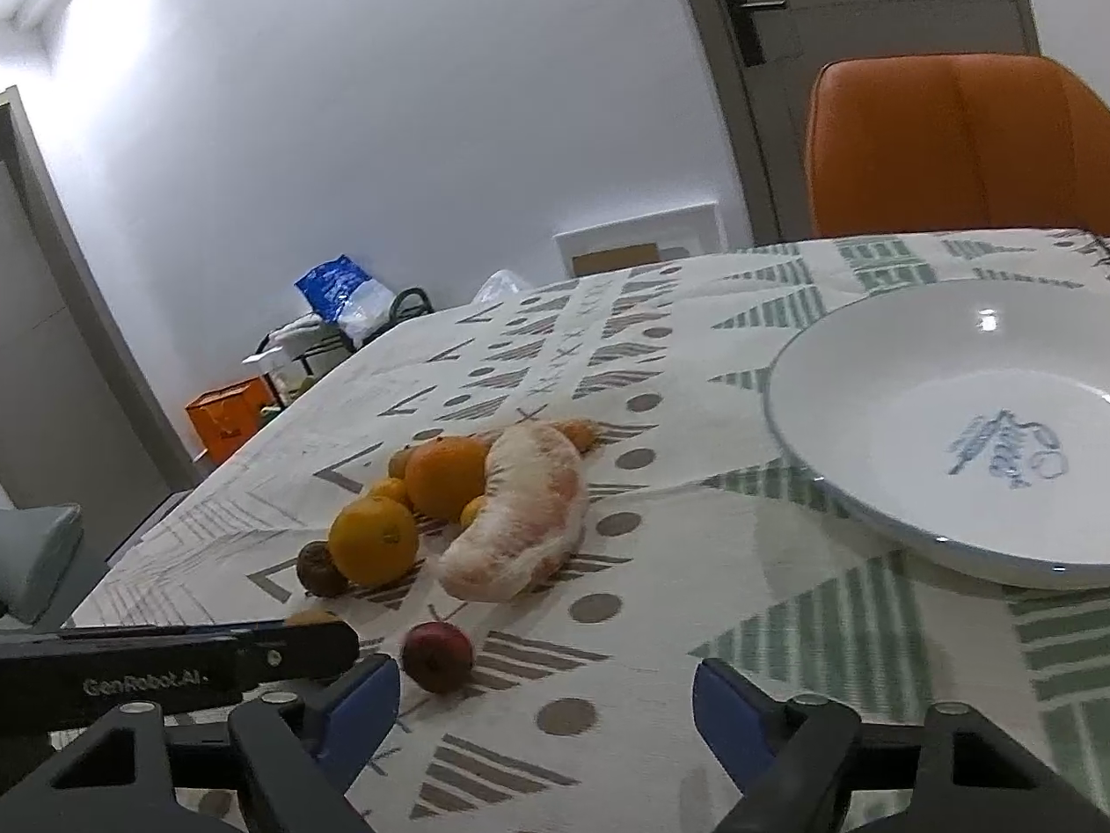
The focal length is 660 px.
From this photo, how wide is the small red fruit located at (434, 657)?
2.4 centimeters
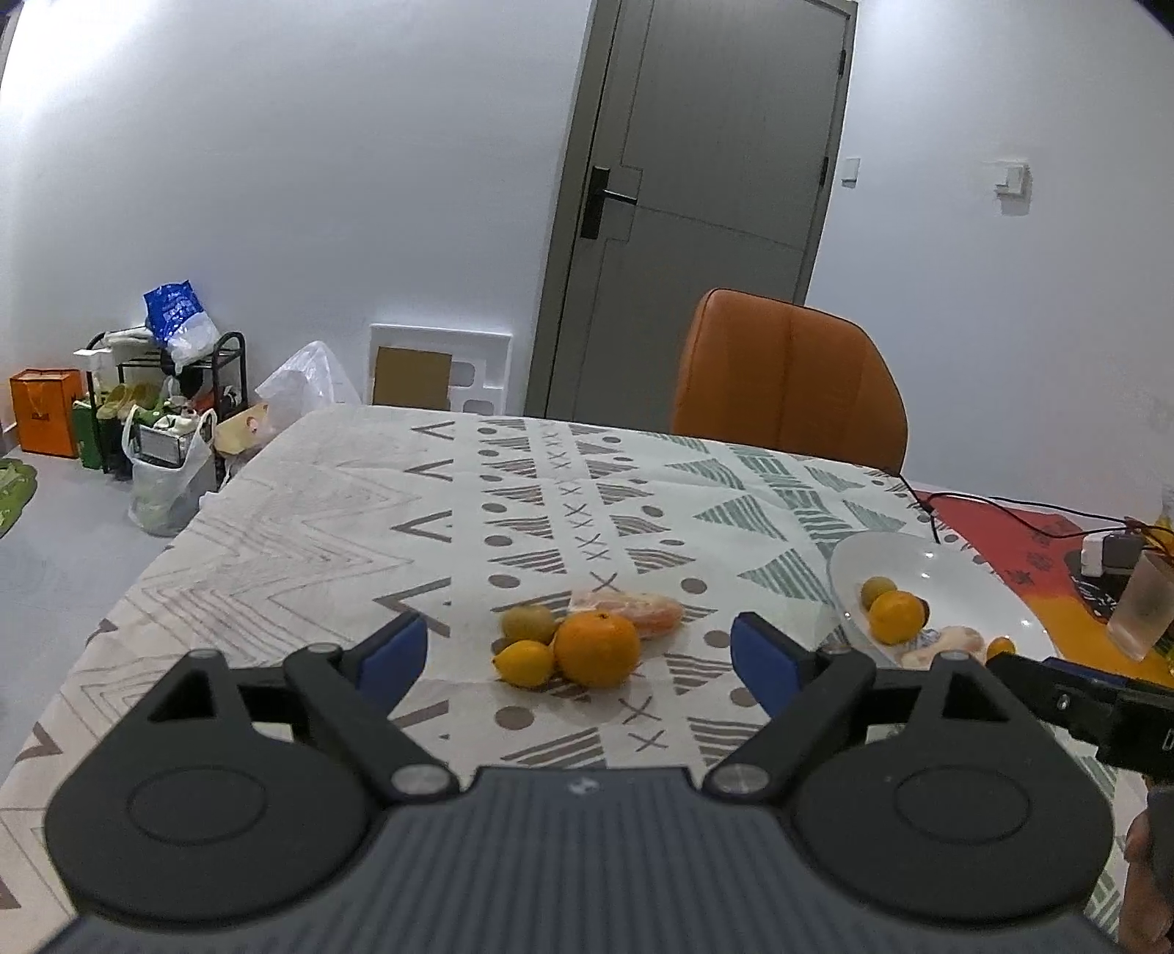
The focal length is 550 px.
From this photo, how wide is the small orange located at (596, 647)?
4.2 centimeters
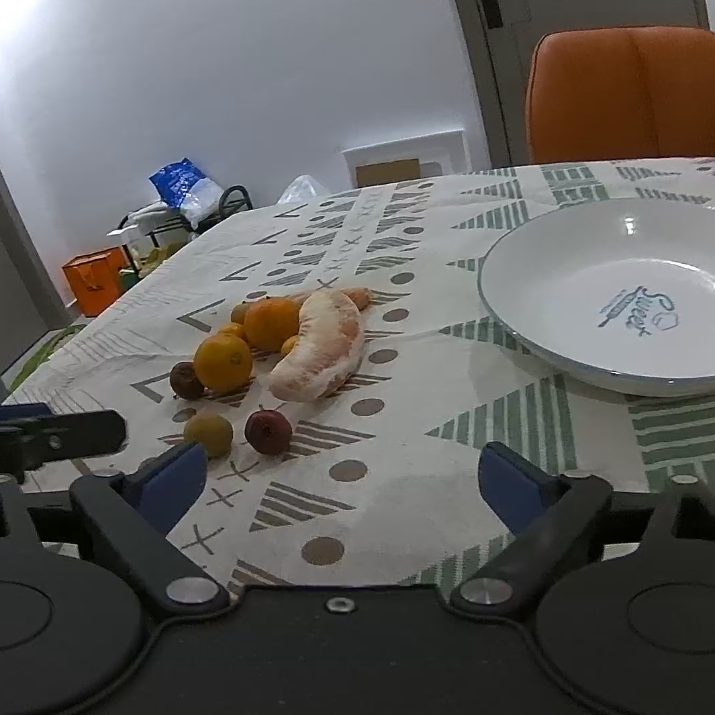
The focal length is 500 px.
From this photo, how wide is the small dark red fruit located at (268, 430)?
2.5 centimeters
